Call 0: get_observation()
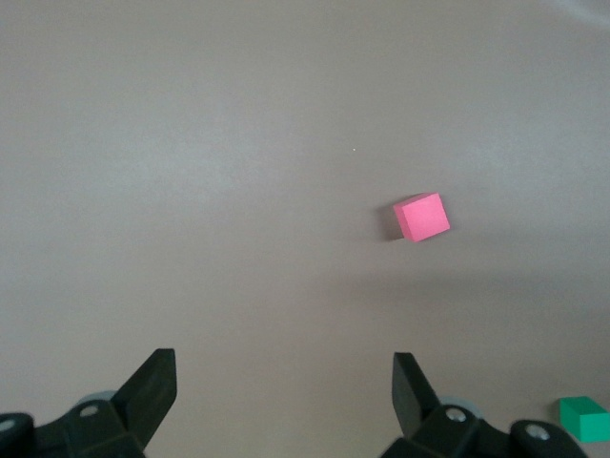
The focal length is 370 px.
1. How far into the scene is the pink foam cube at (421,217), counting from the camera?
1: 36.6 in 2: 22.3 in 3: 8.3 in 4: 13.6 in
2
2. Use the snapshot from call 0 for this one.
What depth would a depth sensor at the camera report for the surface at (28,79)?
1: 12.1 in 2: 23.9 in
2
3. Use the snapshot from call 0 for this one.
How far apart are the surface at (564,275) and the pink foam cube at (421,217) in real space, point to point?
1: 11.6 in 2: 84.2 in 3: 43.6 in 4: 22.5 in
1
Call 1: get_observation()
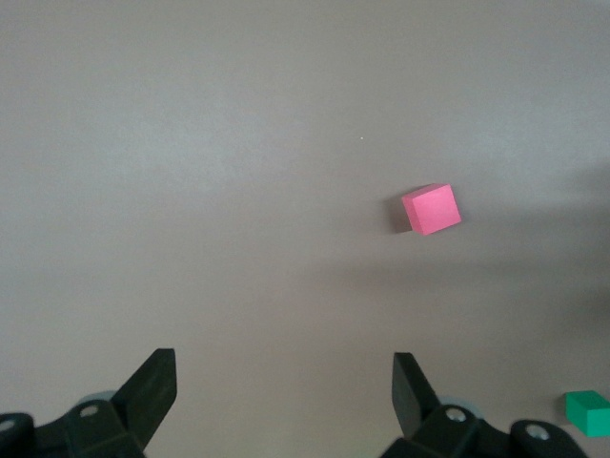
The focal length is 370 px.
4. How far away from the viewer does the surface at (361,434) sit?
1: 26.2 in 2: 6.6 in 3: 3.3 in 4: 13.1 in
1
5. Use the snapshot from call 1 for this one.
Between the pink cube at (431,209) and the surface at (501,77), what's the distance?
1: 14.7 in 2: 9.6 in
2
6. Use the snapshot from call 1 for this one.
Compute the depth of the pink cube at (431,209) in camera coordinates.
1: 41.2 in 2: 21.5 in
2
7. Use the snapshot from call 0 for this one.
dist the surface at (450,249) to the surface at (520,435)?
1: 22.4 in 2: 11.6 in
1
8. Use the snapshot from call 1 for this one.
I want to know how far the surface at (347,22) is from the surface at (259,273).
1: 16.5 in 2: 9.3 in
1
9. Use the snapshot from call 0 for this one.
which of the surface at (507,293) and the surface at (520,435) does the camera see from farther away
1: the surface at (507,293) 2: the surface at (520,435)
1
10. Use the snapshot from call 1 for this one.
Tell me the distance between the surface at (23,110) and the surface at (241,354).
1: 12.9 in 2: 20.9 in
2
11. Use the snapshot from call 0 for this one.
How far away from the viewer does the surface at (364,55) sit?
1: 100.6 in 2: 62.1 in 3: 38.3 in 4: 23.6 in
4
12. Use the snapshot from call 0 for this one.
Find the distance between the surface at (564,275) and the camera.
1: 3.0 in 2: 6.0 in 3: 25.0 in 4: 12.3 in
3
